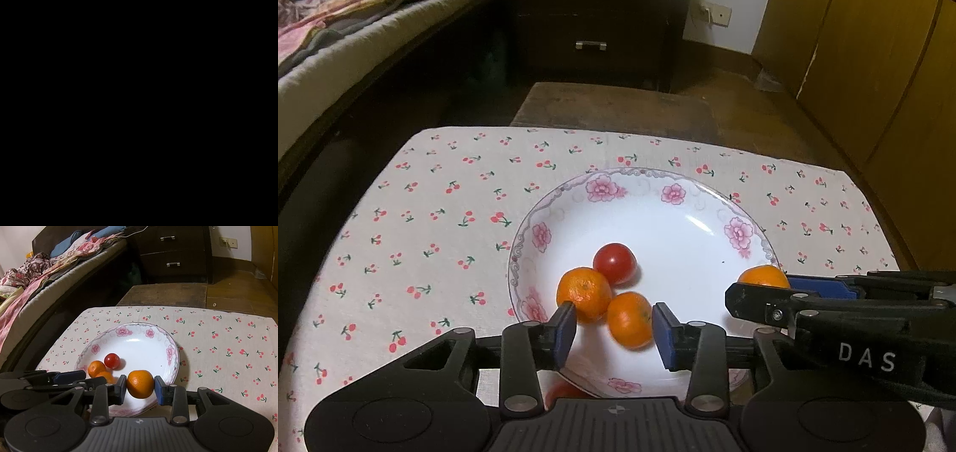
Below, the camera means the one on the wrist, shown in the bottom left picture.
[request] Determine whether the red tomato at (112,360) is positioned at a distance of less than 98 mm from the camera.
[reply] No.
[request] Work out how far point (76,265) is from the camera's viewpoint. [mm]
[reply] About 498 mm.
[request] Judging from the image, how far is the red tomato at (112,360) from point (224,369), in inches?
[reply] About 7.5 in.
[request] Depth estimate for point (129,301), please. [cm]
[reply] About 43.7 cm.
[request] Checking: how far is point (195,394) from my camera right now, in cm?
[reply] About 8.5 cm.
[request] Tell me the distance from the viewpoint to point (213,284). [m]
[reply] About 0.854 m.
